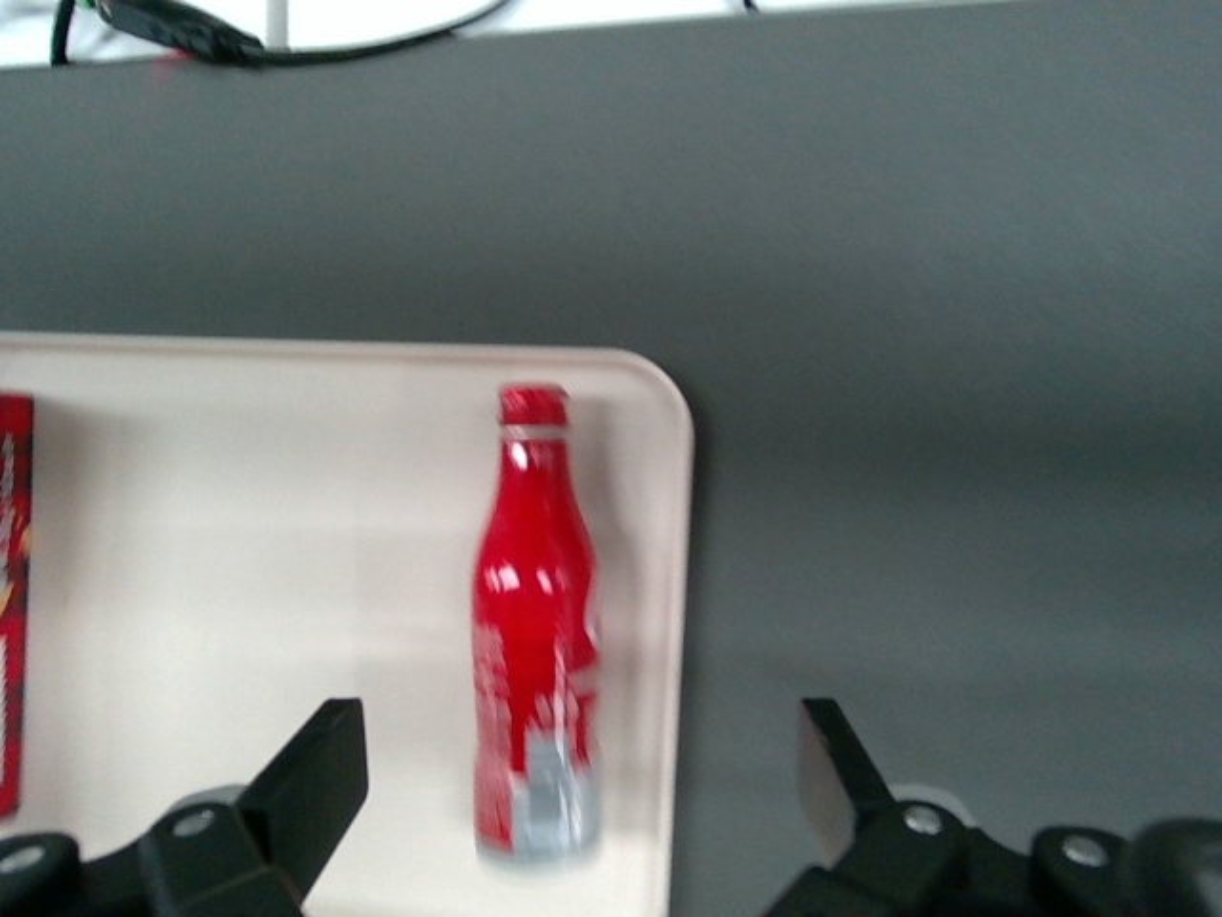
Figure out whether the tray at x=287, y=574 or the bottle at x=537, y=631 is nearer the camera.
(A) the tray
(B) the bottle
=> B
